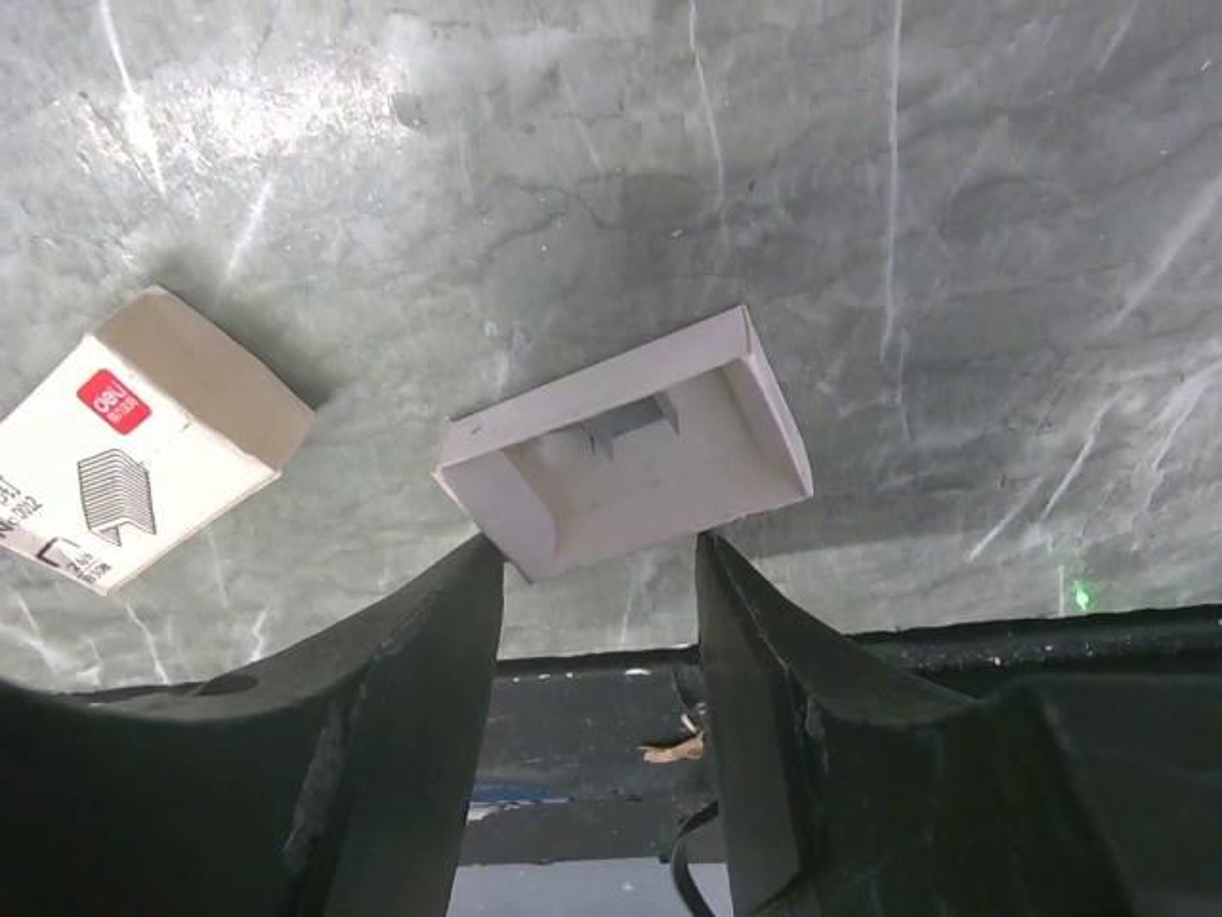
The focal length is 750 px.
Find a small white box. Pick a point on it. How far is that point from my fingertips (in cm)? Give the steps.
Where the fingertips would meet: at (598, 548), depth ≈ 14.9 cm
Small white box: at (159, 425), depth ≈ 10.6 cm
Forward = object depth − fingertip depth = 10.6 − 14.9 = -4.3 cm
Right of the fingertips ≈ -6.1 cm
Down from the fingertips ≈ -2.3 cm
Straight-line distance = √(forward² + right² + down²) = √((-4.3)² + (-6.1)² + (-2.3)²) = 7.8 cm
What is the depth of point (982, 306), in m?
0.112
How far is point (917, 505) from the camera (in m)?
0.142
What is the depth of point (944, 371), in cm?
12.0
